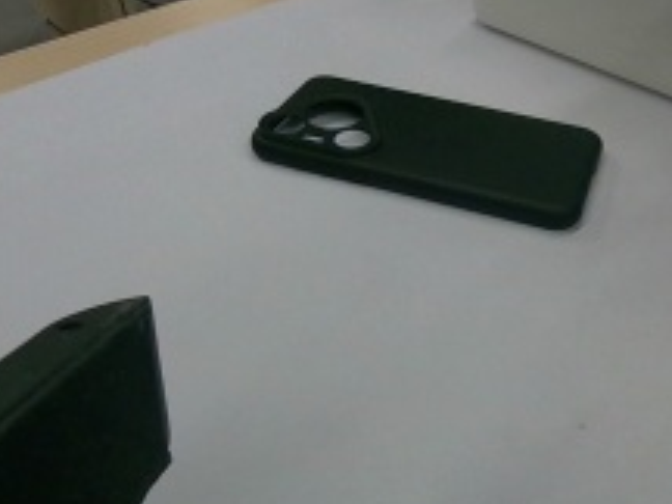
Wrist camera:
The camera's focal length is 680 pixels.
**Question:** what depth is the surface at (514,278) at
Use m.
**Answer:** 0.273m

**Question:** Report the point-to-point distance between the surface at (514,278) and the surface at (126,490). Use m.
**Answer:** 0.215m

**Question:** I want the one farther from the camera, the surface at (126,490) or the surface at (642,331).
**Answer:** the surface at (642,331)

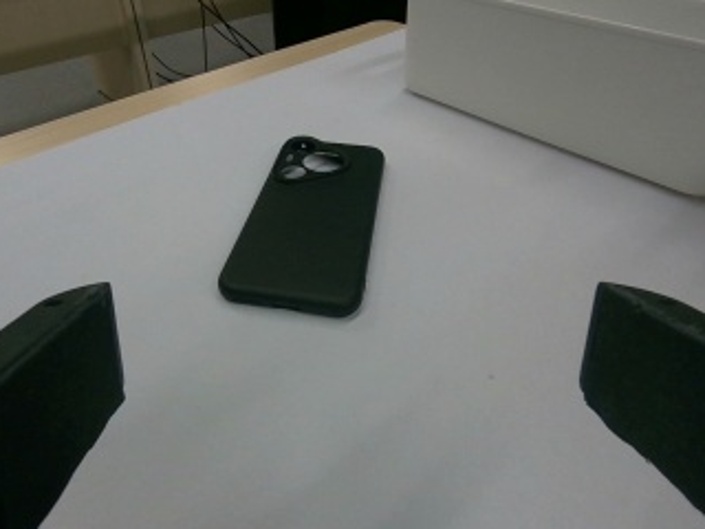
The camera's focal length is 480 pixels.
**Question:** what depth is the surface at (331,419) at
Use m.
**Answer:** 0.208m

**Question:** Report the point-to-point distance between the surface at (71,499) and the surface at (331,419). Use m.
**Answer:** 0.106m

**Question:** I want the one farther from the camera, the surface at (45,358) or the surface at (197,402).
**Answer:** the surface at (197,402)

